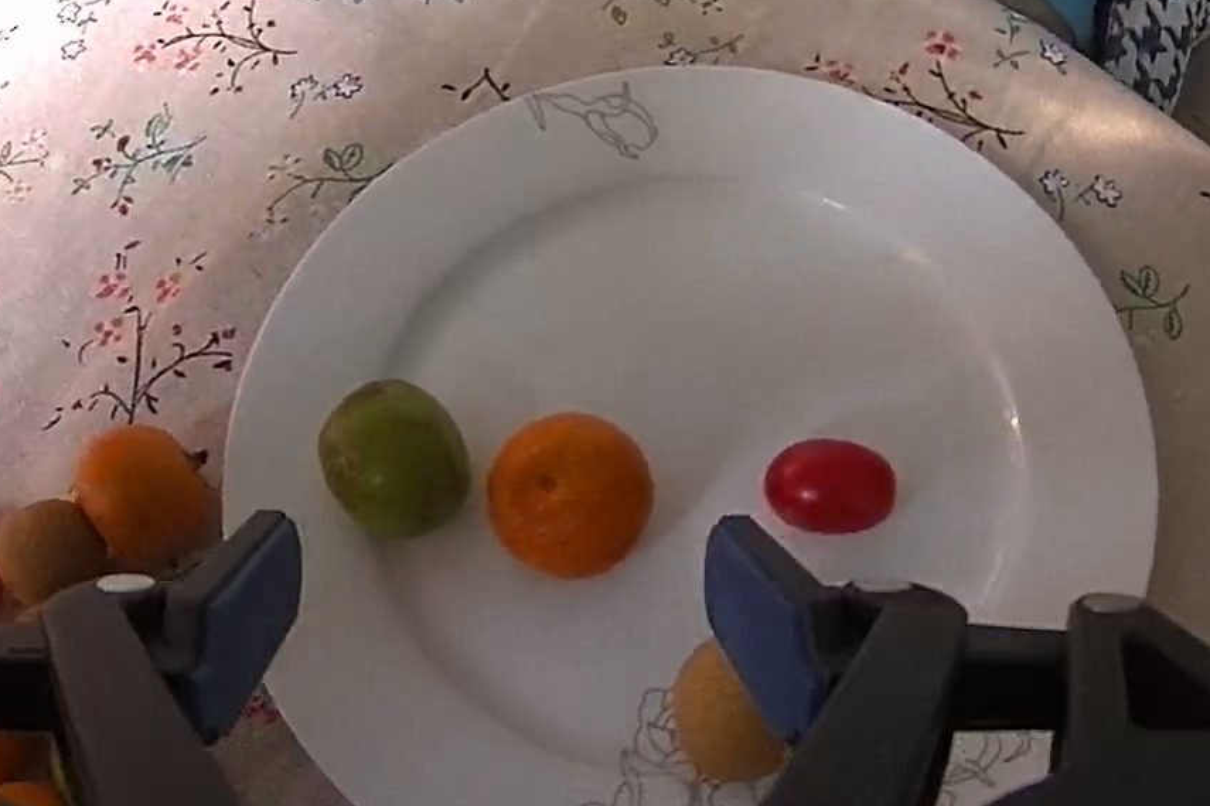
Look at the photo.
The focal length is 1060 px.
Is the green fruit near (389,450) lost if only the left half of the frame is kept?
no
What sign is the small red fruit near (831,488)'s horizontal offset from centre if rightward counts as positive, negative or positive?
positive
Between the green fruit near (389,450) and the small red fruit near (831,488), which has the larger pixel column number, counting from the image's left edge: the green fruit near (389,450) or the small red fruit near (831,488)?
the small red fruit
